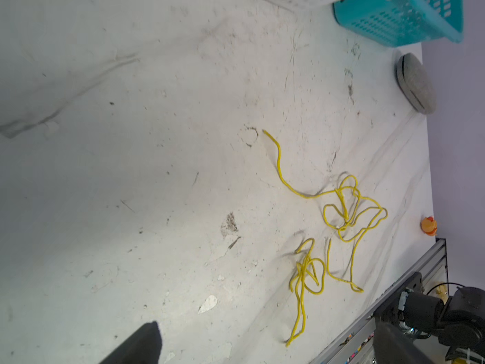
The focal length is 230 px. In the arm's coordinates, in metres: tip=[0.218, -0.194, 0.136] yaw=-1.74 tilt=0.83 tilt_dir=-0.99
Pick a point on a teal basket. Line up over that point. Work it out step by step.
Teal basket: pixel (394, 22)
Spot straight below the gripper: (172, 280)
Error right in the image ≈ 0.270 m
Error up in the image ≈ 0.301 m
Image right, in the arm's axes = (cos(yaw), sin(yaw)) = (cos(-1.74), sin(-1.74)) = (-0.168, -0.986)
Image up, in the arm's axes = (-sin(yaw), cos(yaw)) = (0.986, -0.168)
Move = error right × image right + error up × image up = 0.270 × (-0.168, -0.986) + 0.301 × (0.986, -0.168) = (0.251, -0.317) m
Target = tip + move = (0.218, -0.194) + (0.251, -0.317) = (0.469, -0.511) m
Distance to move = √(0.251² + (-0.317)²) = 0.404 m
Lined up before the move (within 0.02 m)? 0.404 ≥ 0.02, so no
